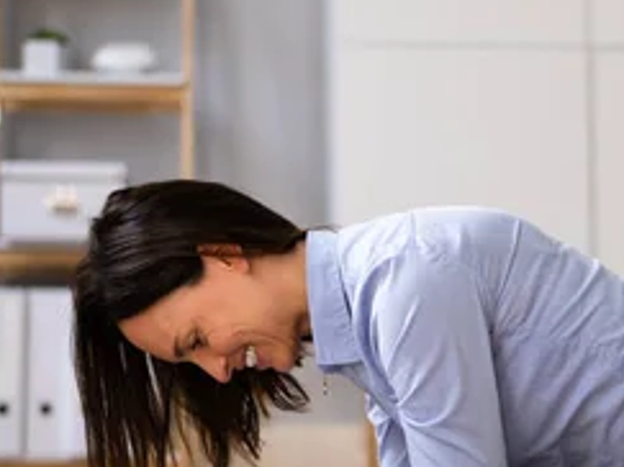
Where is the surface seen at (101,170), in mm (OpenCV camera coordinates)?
(-503, -150, 4546)

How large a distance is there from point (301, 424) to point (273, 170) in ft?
2.18

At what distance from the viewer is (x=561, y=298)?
1912 mm

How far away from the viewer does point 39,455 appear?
4517 millimetres

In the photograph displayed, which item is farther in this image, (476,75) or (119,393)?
(476,75)

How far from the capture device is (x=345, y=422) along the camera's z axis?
4.81 meters

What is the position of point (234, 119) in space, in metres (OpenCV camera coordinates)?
(-0.20, -0.30, 4.88)

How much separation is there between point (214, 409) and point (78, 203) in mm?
2534

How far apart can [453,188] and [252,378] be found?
232cm

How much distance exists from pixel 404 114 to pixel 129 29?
0.93m

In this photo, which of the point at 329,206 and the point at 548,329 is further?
the point at 329,206

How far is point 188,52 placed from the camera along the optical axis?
4.61m

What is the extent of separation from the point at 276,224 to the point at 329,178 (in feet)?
9.01

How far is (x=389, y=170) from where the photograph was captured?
14.2 ft

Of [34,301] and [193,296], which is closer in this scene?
[193,296]

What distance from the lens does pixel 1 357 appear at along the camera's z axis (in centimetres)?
454

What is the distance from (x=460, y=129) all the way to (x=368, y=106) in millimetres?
221

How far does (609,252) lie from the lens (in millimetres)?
4311

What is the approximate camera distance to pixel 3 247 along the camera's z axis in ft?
14.8

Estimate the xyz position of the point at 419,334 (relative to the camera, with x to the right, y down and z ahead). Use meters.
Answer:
(0.10, 0.10, 1.81)

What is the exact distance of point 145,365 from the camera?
2.02 meters
